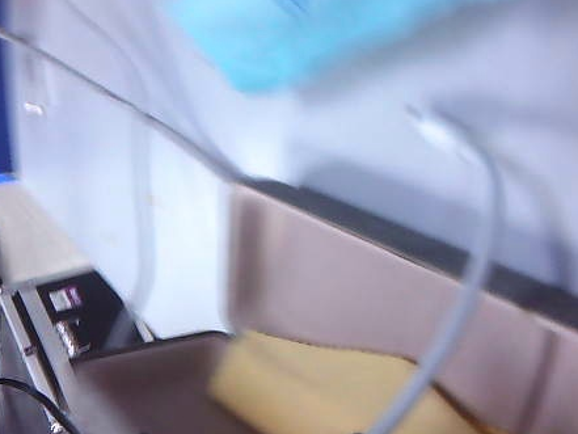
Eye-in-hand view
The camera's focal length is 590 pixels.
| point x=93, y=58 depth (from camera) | 35.8 centimeters |
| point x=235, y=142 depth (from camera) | 25.4 centimeters |
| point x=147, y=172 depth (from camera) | 33.0 centimeters |
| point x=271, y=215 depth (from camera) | 24.1 centimeters |
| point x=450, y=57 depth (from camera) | 16.1 centimeters |
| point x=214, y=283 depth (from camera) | 29.4 centimeters |
